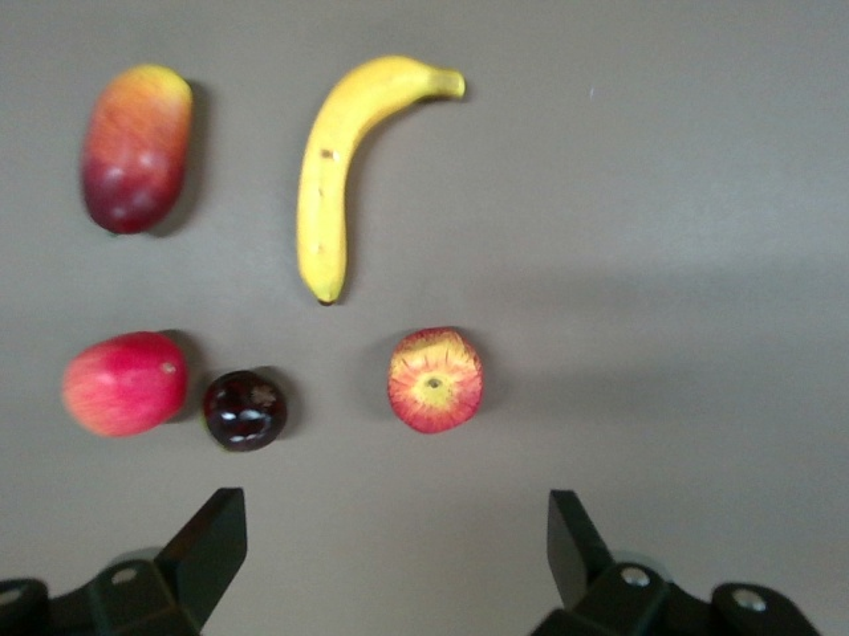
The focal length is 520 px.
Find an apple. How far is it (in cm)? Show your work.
Pixel: (434, 367)
Edges: (435, 327), (435, 432)
Apparent size = 432 − 327 = 105 px
Real size ≈ 7.3 cm
Distance from the camera = focal length × real size / apparent size = 520 × 7.3 / 105 = 36.2 cm
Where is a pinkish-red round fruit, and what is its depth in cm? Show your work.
Pixel: (125, 384)
Edges: (110, 340), (141, 432)
Apparent size = √((141 − 110)² + (432 − 340)²) = 97 px
Real size ≈ 6.9 cm
Distance from the camera = focal length × real size / apparent size = 520 × 6.9 / 97 = 37.0 cm
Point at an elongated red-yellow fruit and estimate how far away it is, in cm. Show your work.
Pixel: (137, 138)
Edges: (124, 234), (145, 65)
Apparent size = √((145 − 124)² + (234 − 65)²) = 170 px
Real size ≈ 11.7 cm
Distance from the camera = focal length × real size / apparent size = 520 × 11.7 / 170 = 35.8 cm
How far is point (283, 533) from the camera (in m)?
0.426
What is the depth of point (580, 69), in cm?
38.0
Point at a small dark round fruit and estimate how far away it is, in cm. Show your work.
Pixel: (246, 411)
Edges: (237, 371), (253, 450)
Apparent size = √((253 − 237)² + (450 − 371)²) = 81 px
Real size ≈ 5.9 cm
Distance from the camera = focal length × real size / apparent size = 520 × 5.9 / 81 = 37.9 cm
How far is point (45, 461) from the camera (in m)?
0.426
